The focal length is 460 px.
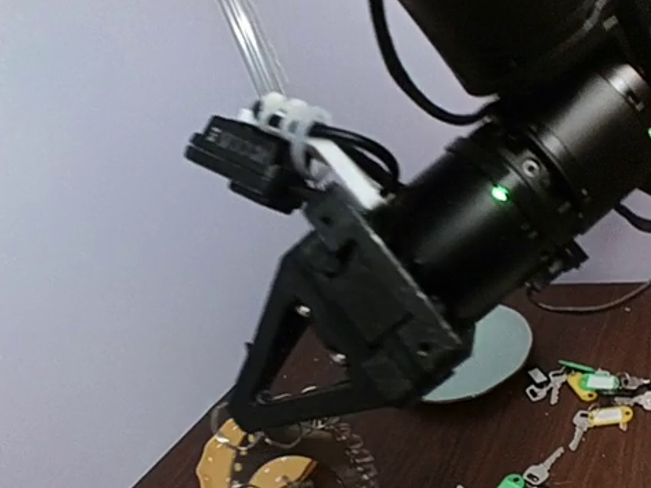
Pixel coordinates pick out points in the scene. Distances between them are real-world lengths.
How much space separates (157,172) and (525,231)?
2.265 feet

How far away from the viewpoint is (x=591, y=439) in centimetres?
38.1

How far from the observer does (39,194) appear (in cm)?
58.5

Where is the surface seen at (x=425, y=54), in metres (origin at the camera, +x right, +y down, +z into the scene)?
(0.148, -0.293, 0.660)

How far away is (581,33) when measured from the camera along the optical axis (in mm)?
111

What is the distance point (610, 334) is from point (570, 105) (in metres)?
0.49

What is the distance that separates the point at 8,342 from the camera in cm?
53.3

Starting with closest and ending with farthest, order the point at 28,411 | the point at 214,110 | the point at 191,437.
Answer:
the point at 28,411 < the point at 191,437 < the point at 214,110

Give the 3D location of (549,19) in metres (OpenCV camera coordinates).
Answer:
(0.061, -0.064, 0.109)

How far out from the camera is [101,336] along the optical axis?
0.63 meters

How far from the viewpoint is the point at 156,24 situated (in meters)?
0.73

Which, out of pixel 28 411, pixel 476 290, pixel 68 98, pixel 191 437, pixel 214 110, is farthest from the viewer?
pixel 214 110

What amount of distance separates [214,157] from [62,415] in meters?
0.58

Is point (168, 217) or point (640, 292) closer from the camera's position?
point (640, 292)

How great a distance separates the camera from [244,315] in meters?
0.82

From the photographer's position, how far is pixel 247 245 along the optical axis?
844 mm

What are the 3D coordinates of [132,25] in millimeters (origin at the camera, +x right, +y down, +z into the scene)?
(-336, -377, 697)

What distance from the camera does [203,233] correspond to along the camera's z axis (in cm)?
78.0

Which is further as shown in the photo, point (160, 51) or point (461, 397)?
point (160, 51)

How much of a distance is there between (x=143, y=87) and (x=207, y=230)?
27.0 cm

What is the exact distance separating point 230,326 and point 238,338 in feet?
0.10

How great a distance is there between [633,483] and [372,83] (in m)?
0.69

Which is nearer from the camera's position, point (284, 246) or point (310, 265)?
point (310, 265)
